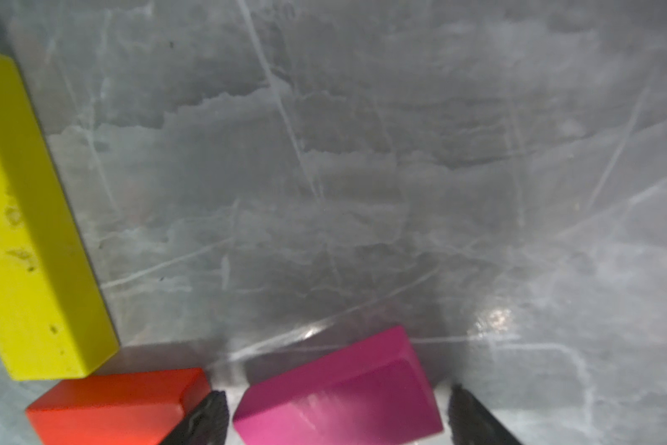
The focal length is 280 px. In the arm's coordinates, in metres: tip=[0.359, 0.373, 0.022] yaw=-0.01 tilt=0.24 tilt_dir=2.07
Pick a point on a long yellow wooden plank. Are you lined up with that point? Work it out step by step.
Long yellow wooden plank: at (3, 209)
Spot straight below the gripper: (328, 407)
Error right in the image ≈ -0.088 m
Error up in the image ≈ 0.062 m
Image right, in the arm's axes = (cos(yaw), sin(yaw)) = (cos(-0.01), sin(-0.01)) = (1.000, -0.010)
Image up, in the arm's axes = (-sin(yaw), cos(yaw)) = (0.010, 1.000)
Move = error right × image right + error up × image up = -0.088 × (1.000, -0.010) + 0.062 × (0.010, 1.000) = (-0.087, 0.063) m
Goal = tip + move = (0.359, 0.373) + (-0.087, 0.063) = (0.272, 0.436) m
Length of the move = √((-0.087)² + 0.063²) = 0.107 m
Lined up (within 0.02 m)? 0.107 ≥ 0.02, so no
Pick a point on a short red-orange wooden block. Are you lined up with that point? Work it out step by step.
Short red-orange wooden block: at (107, 418)
Spot straight below the gripper: (328, 407)
Error right in the image ≈ -0.073 m
Error up in the image ≈ -0.003 m
Image right, in the arm's axes = (cos(yaw), sin(yaw)) = (cos(-0.01), sin(-0.01)) = (1.000, -0.010)
Image up, in the arm's axes = (-sin(yaw), cos(yaw)) = (0.010, 1.000)
Move = error right × image right + error up × image up = -0.073 × (1.000, -0.010) + (-0.003) × (0.010, 1.000) = (-0.073, -0.002) m
Goal = tip + move = (0.359, 0.373) + (-0.073, -0.002) = (0.286, 0.371) m
Length of the move = √((-0.073)² + (-0.002)²) = 0.073 m
Lined up (within 0.02 m)? 0.073 ≥ 0.02, so no
